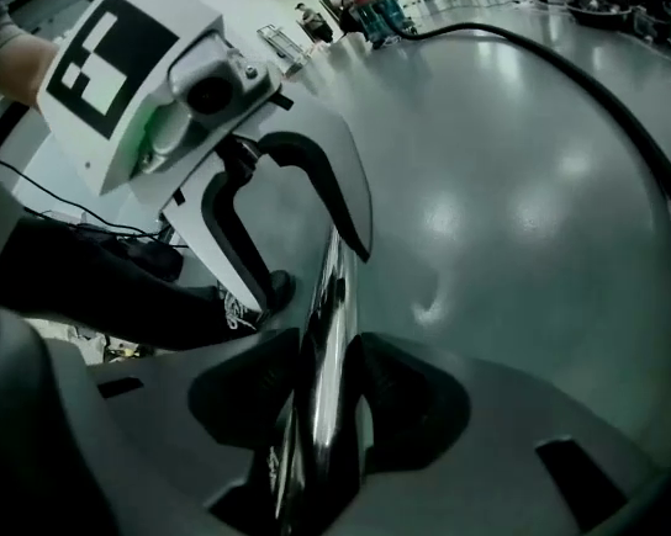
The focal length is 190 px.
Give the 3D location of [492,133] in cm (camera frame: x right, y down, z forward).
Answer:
(33.1, -26.6, 26.0)

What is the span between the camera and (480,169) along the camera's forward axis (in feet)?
0.875

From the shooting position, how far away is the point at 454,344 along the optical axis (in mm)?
233

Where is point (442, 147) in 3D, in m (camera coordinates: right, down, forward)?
(0.234, -0.254, 0.323)

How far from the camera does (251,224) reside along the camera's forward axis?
0.698m

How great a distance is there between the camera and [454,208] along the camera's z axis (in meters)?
0.283

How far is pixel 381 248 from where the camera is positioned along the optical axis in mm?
347

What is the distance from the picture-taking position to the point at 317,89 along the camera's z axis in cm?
99.2

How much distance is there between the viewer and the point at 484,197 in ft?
0.839

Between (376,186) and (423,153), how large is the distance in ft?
0.431

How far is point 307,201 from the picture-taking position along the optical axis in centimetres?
53.2

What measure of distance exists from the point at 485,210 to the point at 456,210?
48 mm

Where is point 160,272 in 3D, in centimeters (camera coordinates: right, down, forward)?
(-133.3, 7.7, 112.6)

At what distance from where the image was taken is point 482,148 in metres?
0.269

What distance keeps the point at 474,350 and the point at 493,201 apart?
0.767 ft
